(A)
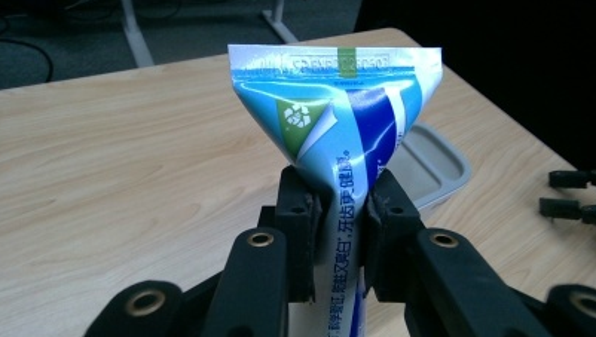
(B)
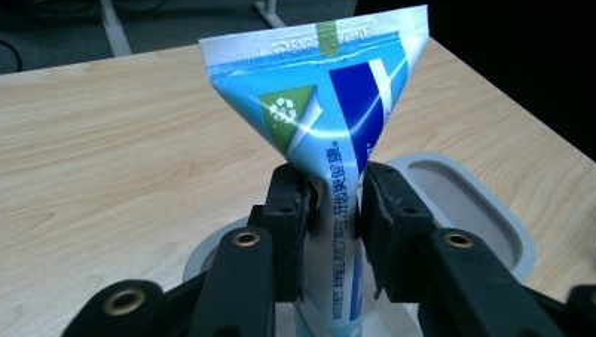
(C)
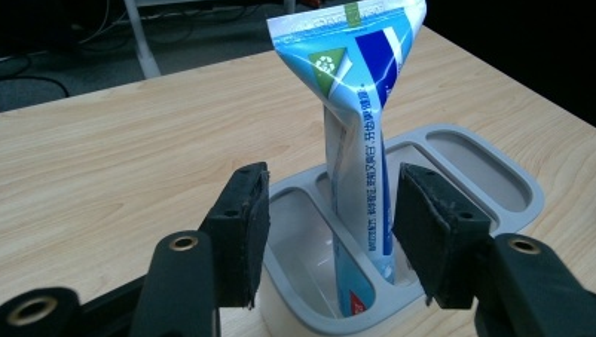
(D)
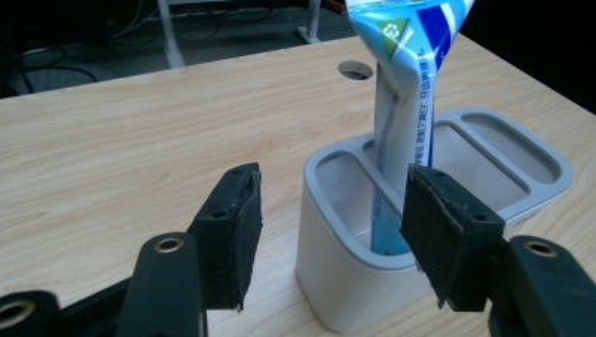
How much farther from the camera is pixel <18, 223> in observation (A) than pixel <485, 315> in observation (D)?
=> 4.8 centimeters
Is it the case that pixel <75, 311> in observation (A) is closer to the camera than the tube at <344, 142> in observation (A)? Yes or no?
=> no
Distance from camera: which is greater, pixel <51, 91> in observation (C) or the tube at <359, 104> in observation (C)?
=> pixel <51, 91> in observation (C)
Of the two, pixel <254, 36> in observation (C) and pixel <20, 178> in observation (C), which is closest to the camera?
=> pixel <20, 178> in observation (C)
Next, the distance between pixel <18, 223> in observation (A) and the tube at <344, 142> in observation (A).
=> 33.0 centimeters
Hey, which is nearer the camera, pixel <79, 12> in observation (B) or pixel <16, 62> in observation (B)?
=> pixel <16, 62> in observation (B)
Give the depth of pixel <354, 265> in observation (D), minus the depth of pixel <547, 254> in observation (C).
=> 7.9 centimeters
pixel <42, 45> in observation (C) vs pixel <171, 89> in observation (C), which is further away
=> pixel <42, 45> in observation (C)
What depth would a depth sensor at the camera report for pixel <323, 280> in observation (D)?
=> 18.8 centimeters
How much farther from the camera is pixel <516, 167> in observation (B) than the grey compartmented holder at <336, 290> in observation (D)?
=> 17.6 centimeters
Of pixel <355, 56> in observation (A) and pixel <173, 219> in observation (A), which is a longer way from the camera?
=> pixel <173, 219> in observation (A)
